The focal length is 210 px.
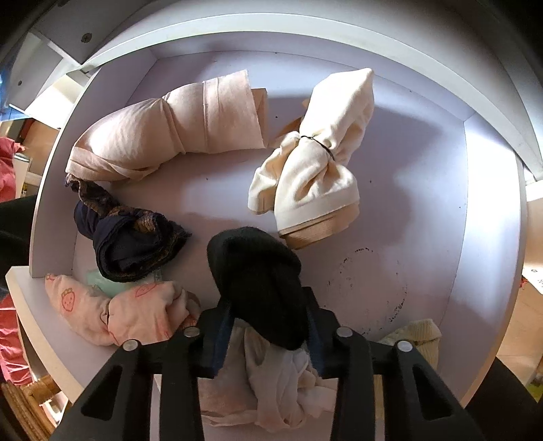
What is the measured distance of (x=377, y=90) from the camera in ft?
0.68

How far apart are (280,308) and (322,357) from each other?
33 millimetres

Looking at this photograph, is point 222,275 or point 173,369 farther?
point 222,275

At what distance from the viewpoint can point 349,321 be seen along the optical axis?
178 millimetres

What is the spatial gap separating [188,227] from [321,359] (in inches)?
7.42

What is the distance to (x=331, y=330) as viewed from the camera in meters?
0.08

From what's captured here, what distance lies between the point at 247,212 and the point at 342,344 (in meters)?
0.16

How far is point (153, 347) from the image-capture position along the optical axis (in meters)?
0.06

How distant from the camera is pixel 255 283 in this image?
9.7cm

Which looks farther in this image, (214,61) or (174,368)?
(214,61)

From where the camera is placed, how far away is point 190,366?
0.06 meters

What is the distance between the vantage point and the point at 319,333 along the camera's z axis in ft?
0.24

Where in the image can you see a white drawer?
(489,210)

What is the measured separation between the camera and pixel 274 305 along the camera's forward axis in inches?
3.66

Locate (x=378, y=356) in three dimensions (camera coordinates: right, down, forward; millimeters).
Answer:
(42, 45, 61)

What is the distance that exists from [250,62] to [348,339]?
1.208 ft

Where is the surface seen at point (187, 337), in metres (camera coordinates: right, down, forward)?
(-0.030, 0.038, 0.069)

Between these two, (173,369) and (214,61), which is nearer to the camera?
(173,369)
